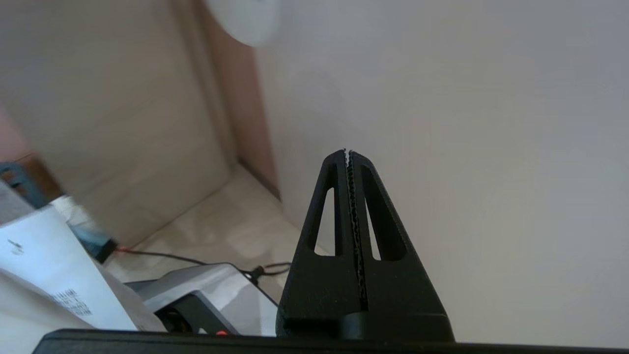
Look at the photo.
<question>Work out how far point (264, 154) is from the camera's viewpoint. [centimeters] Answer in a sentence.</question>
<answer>From the lens, point (264, 154) is about 94.3 centimeters away.</answer>
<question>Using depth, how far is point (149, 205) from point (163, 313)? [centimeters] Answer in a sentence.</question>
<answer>distance from point (149, 205) to point (163, 313) is roughly 38.9 centimeters</answer>
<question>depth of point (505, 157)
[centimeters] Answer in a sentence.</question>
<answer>The camera sees point (505, 157) at a depth of 33.4 centimeters.</answer>
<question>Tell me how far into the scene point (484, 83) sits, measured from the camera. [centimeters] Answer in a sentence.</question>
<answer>Point (484, 83) has a depth from the camera of 30.4 centimeters.</answer>
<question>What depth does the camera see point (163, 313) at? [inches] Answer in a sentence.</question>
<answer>Point (163, 313) has a depth from the camera of 26.2 inches.</answer>
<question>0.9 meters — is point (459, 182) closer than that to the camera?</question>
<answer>yes</answer>
